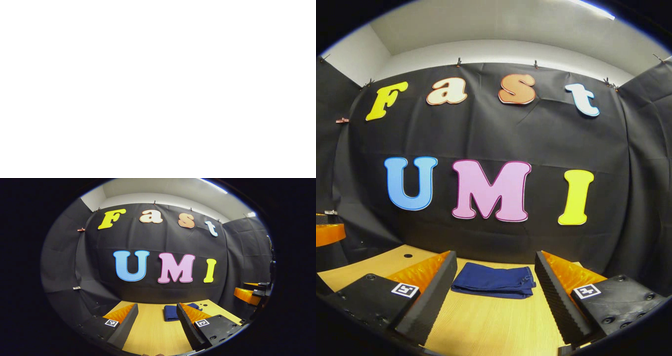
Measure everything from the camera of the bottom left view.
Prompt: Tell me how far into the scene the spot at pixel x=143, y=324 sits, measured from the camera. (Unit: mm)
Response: That's 435 millimetres.

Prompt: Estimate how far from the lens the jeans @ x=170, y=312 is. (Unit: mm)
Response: It's 579 millimetres away.

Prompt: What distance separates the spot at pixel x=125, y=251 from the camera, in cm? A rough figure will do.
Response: Approximately 64 centimetres.

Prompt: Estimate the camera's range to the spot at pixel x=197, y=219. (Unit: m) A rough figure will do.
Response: It's roughly 0.68 metres from the lens.

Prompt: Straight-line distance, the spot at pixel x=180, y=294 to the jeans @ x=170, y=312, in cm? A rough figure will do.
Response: Close to 24 centimetres.

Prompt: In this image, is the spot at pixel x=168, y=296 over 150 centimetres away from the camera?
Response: no

